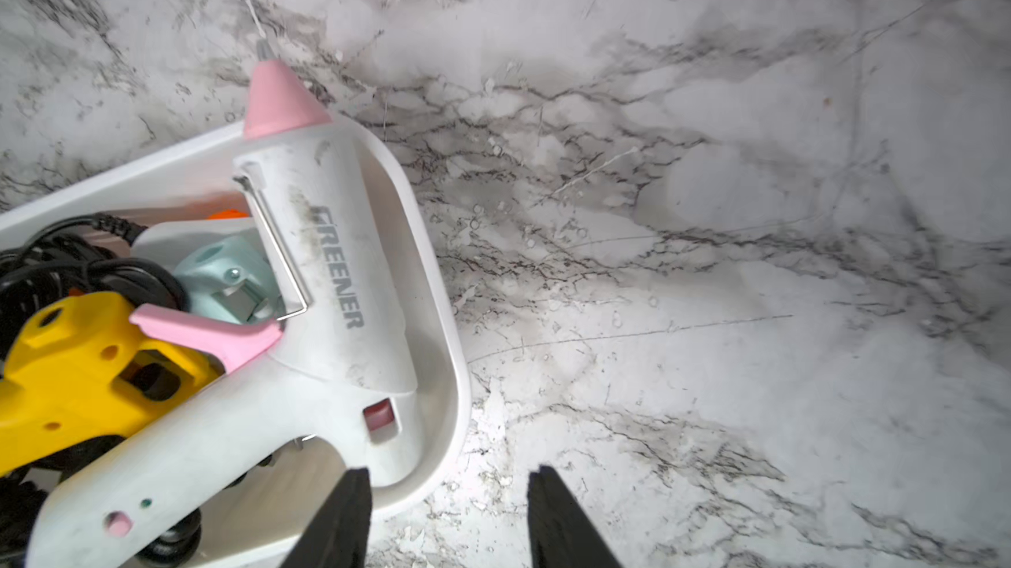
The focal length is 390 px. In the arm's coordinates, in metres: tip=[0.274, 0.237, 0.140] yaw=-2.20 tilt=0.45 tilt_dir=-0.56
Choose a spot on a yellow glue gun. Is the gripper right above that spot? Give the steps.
Yellow glue gun: at (26, 405)
Where the gripper would land: (456, 408)
Offset right in the picture ≈ -0.142 m
Offset up in the picture ≈ 0.008 m
Picture right, in the arm's axes = (cos(yaw), sin(yaw)) = (cos(-2.20), sin(-2.20)) = (-0.589, -0.808)
Picture up, in the arm's axes = (-sin(yaw), cos(yaw)) = (0.808, -0.589)
Move = offset right × picture right + offset up × picture up = -0.142 × (-0.589, -0.808) + 0.008 × (0.808, -0.589) = (0.090, 0.110) m
New position = tip + move = (0.274, 0.237) + (0.090, 0.110) = (0.364, 0.347) m
Distance to move = √(0.090² + 0.110²) = 0.142 m
Lined up (within 0.02 m)? 0.142 ≥ 0.02, so no
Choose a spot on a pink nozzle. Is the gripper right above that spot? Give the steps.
Pink nozzle: at (285, 103)
Where the gripper would land: (456, 408)
Offset right in the picture ≈ -0.058 m
Offset up in the picture ≈ 0.104 m
Picture right, in the arm's axes = (cos(yaw), sin(yaw)) = (cos(-2.20), sin(-2.20)) = (-0.589, -0.808)
Picture up, in the arm's axes = (-sin(yaw), cos(yaw)) = (0.808, -0.589)
Move = offset right × picture right + offset up × picture up = -0.058 × (-0.589, -0.808) + 0.104 × (0.808, -0.589) = (0.118, -0.014) m
New position = tip + move = (0.274, 0.237) + (0.118, -0.014) = (0.392, 0.223) m
Distance to move = √(0.118² + (-0.014)²) = 0.119 m
Lined up (within 0.02 m)? 0.119 ≥ 0.02, so no
